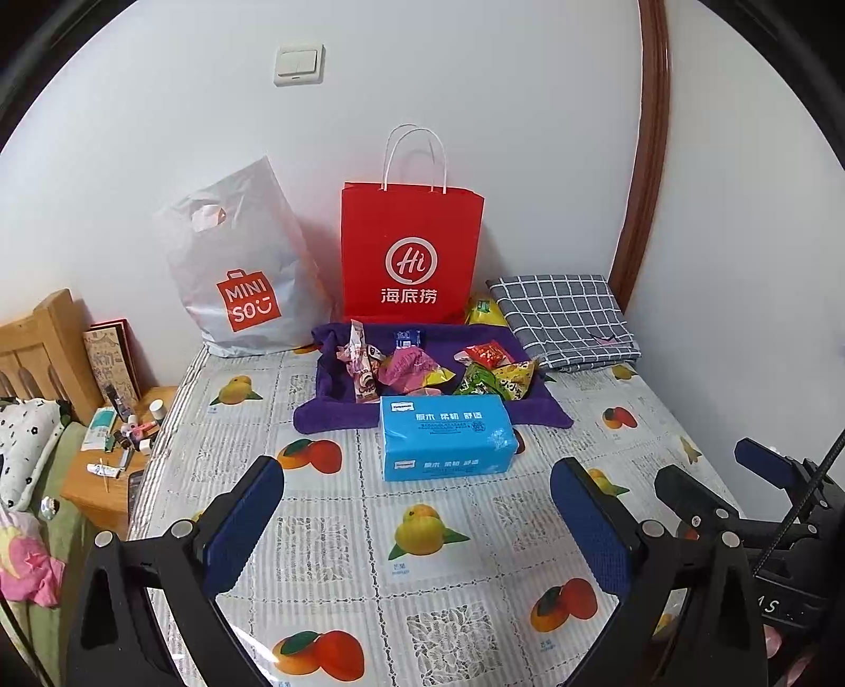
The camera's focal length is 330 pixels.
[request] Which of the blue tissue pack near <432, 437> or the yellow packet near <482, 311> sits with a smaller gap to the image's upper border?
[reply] the yellow packet
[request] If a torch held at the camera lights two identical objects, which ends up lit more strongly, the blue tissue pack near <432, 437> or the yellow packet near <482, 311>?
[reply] the blue tissue pack
